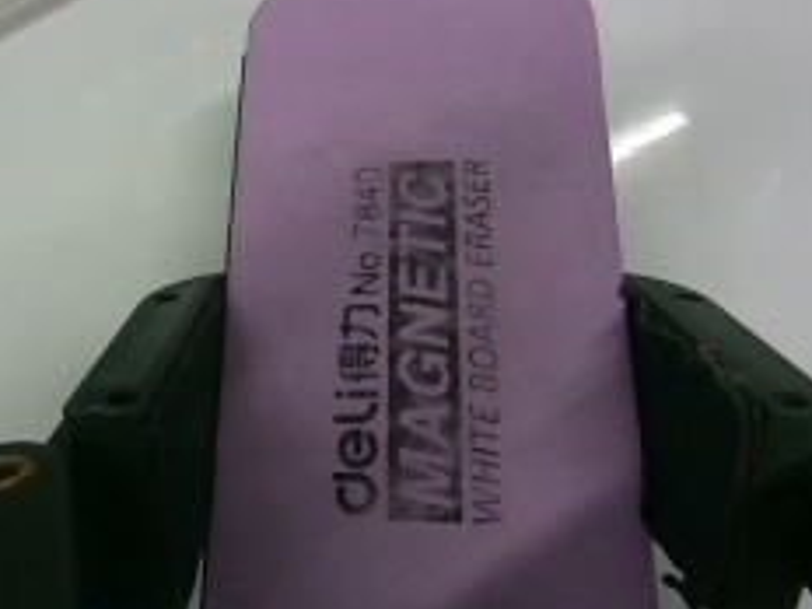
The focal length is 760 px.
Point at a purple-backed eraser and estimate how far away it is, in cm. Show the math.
Pixel: (432, 586)
Endpoints: (225, 350), (624, 350)
Span in pixels = 624 - 225 = 399 px
True span ≈ 4.4 cm
Depth = focal length × true span / span in pixels = 760 × 4.4 / 399 = 8.4 cm
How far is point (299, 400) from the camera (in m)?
0.084
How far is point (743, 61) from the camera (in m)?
0.136
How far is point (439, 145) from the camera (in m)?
0.093
